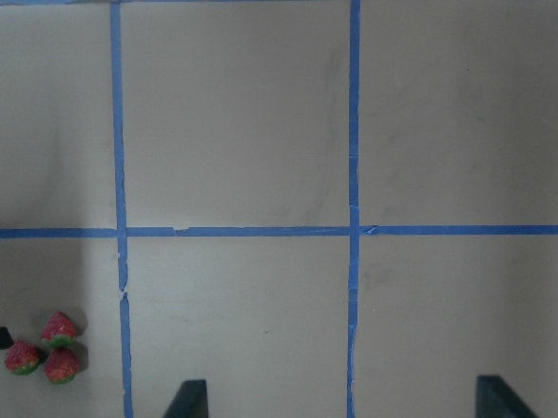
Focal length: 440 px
Q1. Estimate how much forward motion is left before the fingertips draw even with the strawberry at (22, 360).
(A) 158 mm
(B) 867 mm
(C) 491 mm
(D) 278 mm
A1. (D) 278 mm

Q2. gripper to the strawberry at (22, 360): go left or go right?
(A) left
(B) right
A2. (A) left

